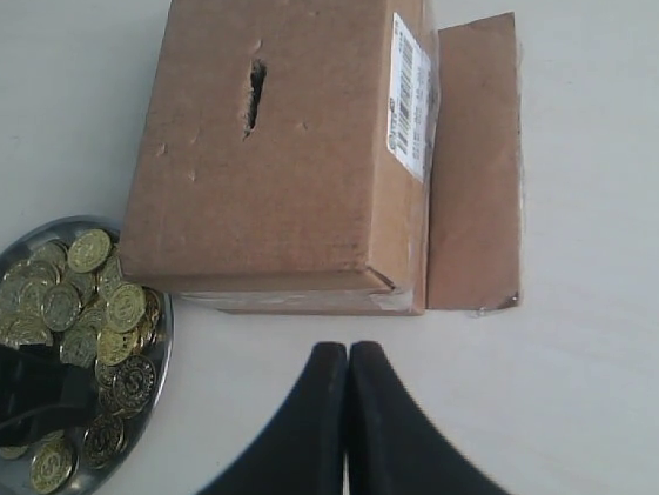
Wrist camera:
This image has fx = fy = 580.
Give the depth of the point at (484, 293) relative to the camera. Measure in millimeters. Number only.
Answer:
317
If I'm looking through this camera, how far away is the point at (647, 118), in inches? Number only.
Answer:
12.4
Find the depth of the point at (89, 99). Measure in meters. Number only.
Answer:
0.493
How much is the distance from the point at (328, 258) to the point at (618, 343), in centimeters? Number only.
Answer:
15.6
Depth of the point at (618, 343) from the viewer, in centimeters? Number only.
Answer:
28.8
